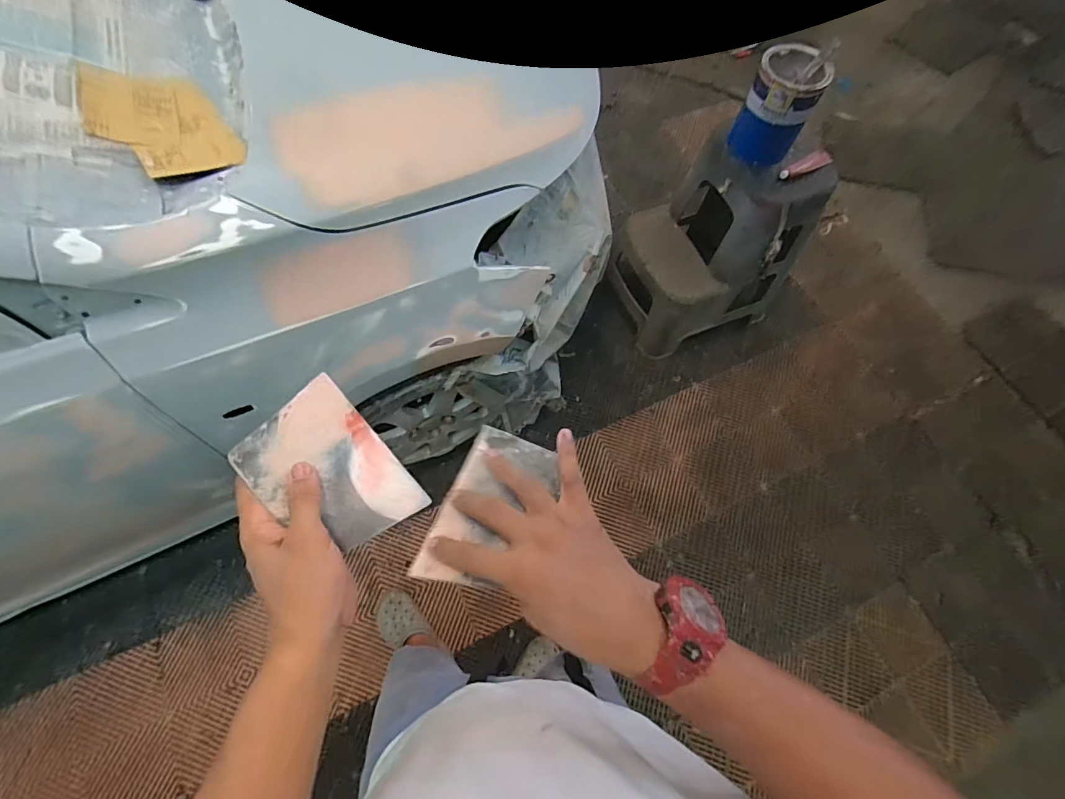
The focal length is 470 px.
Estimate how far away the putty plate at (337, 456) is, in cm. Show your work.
Endpoints: (277, 411), (380, 534)
Actual size ≈ 13.3 cm
Apparent size = √((380 − 277)² + (534 − 411)²) = 160 px
Depth = focal length × actual size ÷ apparent size = 470 × 13.3 ÷ 160 = 39.1 cm
